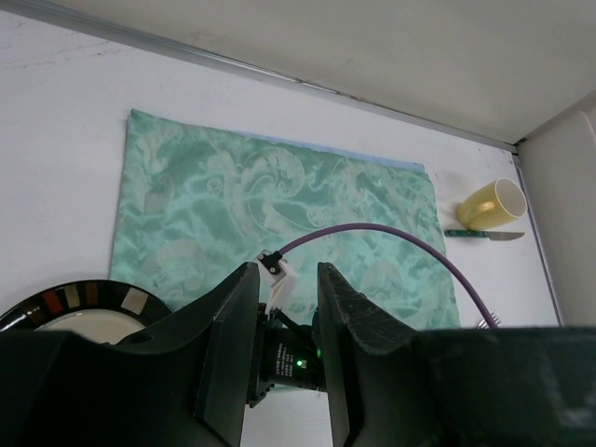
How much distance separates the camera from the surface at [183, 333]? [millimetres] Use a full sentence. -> The z-distance from the camera to the surface at [183, 333] is 76 mm.
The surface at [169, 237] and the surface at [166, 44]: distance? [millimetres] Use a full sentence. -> In the real scene, the surface at [169, 237] and the surface at [166, 44] are separated by 333 mm, point to point.
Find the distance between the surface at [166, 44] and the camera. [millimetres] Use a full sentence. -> The depth of the surface at [166, 44] is 590 mm.
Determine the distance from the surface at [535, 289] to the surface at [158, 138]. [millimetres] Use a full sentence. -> The estimated distance from the surface at [158, 138] to the surface at [535, 289] is 773 mm.
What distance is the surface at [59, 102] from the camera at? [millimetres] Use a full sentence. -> The surface at [59, 102] sits 488 mm from the camera.
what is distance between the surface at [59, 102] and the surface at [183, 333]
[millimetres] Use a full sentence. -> From the surface at [59, 102] to the surface at [183, 333] it is 547 mm.
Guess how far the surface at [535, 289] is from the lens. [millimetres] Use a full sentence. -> The distance between the lens and the surface at [535, 289] is 751 mm.
